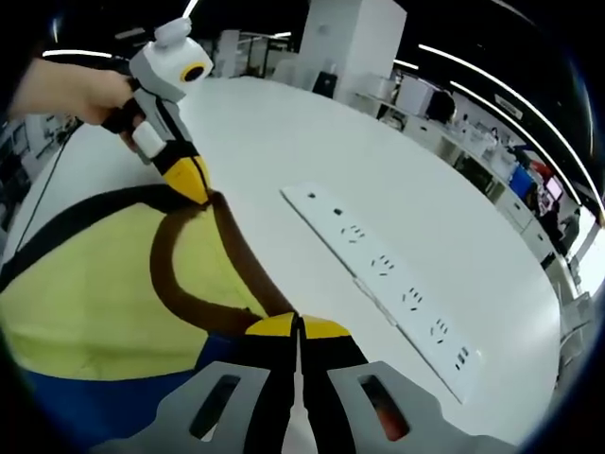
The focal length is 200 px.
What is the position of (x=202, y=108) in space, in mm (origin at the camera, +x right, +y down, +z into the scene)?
(-270, -338, 447)

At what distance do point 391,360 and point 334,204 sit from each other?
0.17m

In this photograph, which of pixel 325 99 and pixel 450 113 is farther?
pixel 450 113

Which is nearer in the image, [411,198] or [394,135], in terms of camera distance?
[411,198]

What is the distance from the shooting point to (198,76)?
0.496 feet

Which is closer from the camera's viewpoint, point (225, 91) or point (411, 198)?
point (411, 198)

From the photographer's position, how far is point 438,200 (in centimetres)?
29.0

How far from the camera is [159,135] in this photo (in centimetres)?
12.5

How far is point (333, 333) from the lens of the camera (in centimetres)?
8.4

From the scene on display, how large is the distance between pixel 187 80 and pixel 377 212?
0.865 ft

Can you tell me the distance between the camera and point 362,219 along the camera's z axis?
0.688 ft

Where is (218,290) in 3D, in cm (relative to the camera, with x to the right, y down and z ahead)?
(-5.5, 4.3, 12.6)

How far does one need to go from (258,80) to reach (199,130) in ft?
3.72

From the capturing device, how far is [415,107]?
1.54m

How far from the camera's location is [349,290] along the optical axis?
0.485 feet

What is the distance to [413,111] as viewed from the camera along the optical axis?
1.57 metres

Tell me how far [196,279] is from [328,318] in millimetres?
98

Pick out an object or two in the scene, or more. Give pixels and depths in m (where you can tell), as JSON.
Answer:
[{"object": "garment", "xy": [95, 293]}, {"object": "power strip", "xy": [388, 274], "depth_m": 0.164}]
